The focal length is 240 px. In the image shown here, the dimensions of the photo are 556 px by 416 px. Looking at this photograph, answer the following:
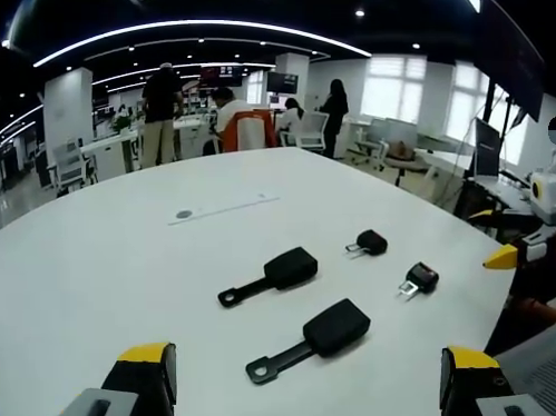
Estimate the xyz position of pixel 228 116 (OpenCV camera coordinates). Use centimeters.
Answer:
(-58.7, -107.8, 259.2)

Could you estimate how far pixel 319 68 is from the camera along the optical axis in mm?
6373

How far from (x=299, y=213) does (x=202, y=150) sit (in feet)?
9.76

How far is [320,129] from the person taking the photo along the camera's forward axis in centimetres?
374.7

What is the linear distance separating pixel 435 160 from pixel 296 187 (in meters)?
1.78

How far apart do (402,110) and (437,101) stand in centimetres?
87.7

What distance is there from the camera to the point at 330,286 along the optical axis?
34.6 centimetres

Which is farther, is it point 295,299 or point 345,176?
point 345,176

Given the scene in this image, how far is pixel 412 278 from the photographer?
334mm

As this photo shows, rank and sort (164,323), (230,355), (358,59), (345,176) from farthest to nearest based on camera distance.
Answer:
(358,59), (345,176), (164,323), (230,355)

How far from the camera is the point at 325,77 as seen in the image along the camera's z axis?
6.24m

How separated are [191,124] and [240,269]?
3208 mm

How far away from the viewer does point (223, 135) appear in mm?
2655

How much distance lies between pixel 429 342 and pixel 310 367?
170mm

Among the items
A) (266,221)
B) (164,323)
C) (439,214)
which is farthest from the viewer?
(439,214)

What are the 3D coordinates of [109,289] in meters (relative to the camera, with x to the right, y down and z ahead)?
(-0.289, 0.123, 0.308)

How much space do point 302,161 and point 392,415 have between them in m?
1.03

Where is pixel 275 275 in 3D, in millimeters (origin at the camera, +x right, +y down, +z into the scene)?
(-4, 98, 336)

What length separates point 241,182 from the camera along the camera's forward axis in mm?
779

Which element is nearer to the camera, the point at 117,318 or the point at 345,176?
the point at 117,318

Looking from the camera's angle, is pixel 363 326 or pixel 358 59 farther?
pixel 358 59

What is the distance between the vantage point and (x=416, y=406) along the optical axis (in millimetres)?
153

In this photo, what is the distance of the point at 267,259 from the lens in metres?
0.41
